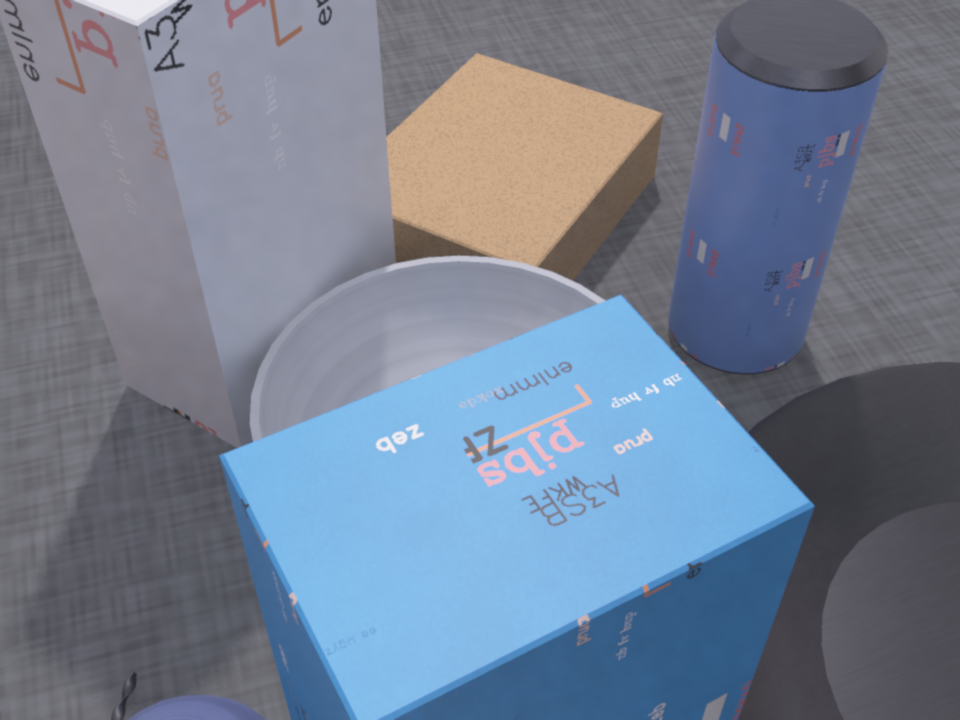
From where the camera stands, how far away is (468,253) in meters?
0.438

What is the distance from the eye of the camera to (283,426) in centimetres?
38.6

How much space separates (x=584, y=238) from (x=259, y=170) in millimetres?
157

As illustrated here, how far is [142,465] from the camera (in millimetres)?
409

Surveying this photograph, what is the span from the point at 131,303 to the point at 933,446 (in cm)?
28.0

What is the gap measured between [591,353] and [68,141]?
7.72 inches

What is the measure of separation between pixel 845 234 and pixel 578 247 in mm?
122

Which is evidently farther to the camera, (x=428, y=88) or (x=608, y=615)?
(x=428, y=88)

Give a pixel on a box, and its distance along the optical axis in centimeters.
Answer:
(517, 168), 46.8 centimeters

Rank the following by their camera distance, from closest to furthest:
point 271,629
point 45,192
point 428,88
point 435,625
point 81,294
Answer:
point 435,625, point 271,629, point 81,294, point 45,192, point 428,88

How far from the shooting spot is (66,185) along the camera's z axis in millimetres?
361

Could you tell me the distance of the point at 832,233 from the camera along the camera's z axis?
39.4 cm

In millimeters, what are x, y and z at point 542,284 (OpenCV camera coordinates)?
(23, -28, 420)

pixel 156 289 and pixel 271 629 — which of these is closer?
pixel 271 629

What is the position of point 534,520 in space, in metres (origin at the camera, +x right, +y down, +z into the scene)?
(0.010, 0.028, 0.200)

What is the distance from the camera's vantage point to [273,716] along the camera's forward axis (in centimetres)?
34.4

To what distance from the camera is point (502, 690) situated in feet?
0.621

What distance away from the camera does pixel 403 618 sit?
0.187m
